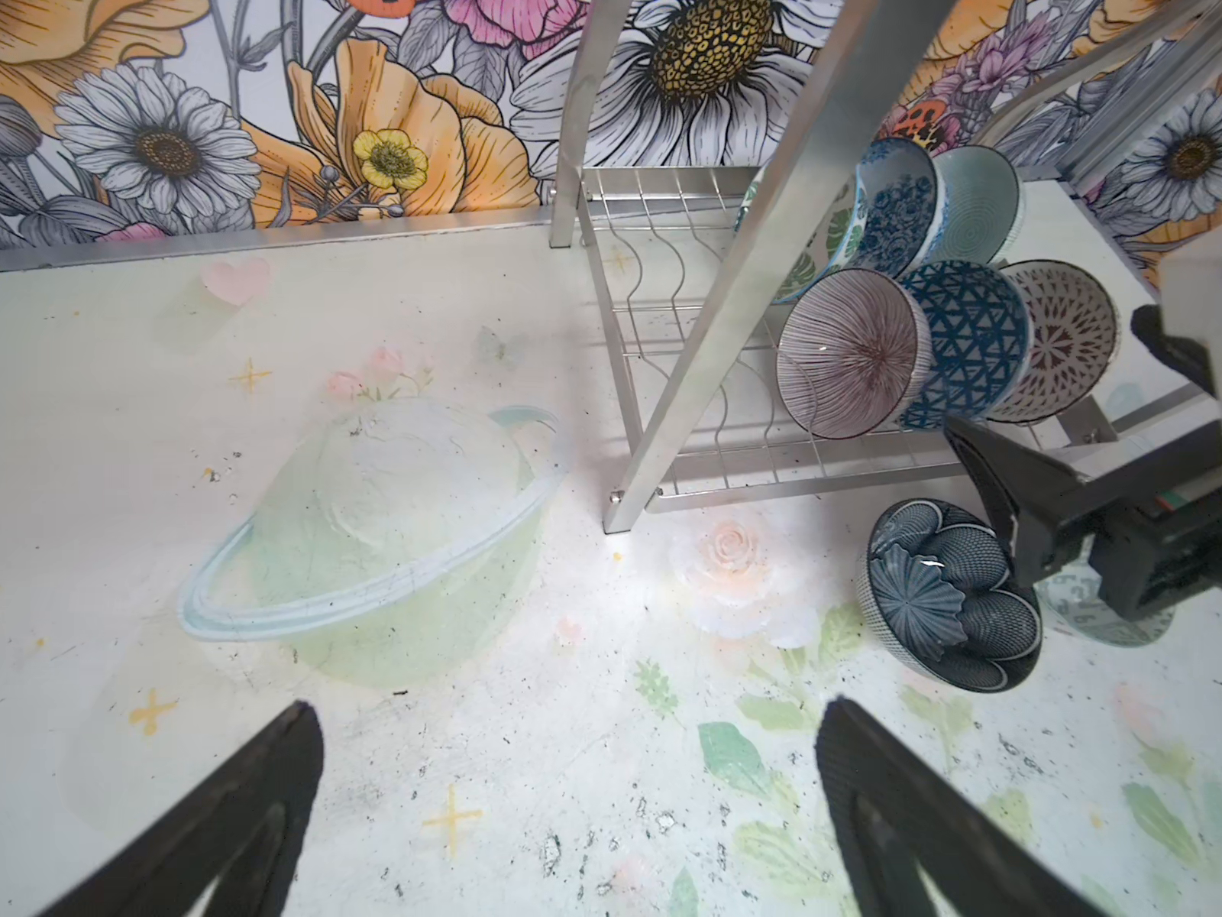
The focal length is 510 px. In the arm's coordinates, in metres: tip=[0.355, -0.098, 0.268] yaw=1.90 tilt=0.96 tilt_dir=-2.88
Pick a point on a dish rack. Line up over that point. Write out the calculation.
Dish rack: at (702, 322)
Where the gripper would land: (528, 738)
Error right in the image: about 0.054 m
Error up in the image: about 0.126 m
Image right, in the arm's axes = (cos(yaw), sin(yaw)) = (cos(1.90), sin(1.90)) = (-0.323, 0.946)
Image up, in the arm's axes = (-sin(yaw), cos(yaw)) = (-0.946, -0.323)
Move = error right * image right + error up * image up = 0.054 * (-0.323, 0.946) + 0.126 * (-0.946, -0.323) = (-0.137, 0.010) m
Goal = tip + move = (0.355, -0.098) + (-0.137, 0.010) = (0.218, -0.088) m
Distance to move = sqrt((-0.137)^2 + 0.010^2) = 0.137 m
Lined up before moving (within 0.02 m)? 0.137 >= 0.02, so no
